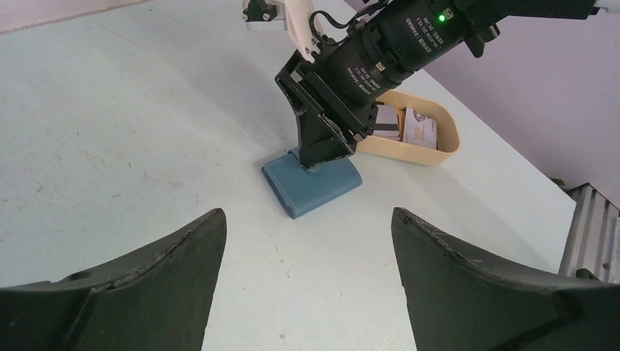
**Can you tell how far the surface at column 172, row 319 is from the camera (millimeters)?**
around 91mm

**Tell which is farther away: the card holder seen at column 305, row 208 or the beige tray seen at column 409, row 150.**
the beige tray

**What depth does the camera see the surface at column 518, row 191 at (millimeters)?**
around 518mm

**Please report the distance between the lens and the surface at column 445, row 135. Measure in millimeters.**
around 482mm

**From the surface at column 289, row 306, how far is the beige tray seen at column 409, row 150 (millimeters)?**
around 255mm

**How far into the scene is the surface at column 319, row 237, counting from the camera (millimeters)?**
around 360mm

